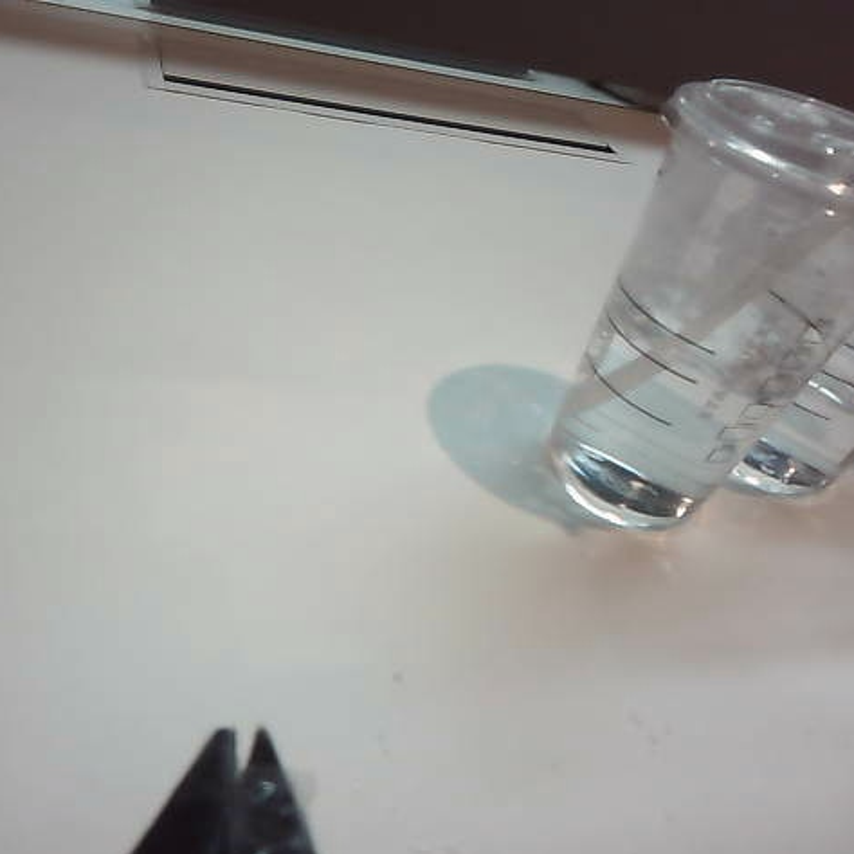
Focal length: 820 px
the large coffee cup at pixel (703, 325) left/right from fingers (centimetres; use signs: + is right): 12.0
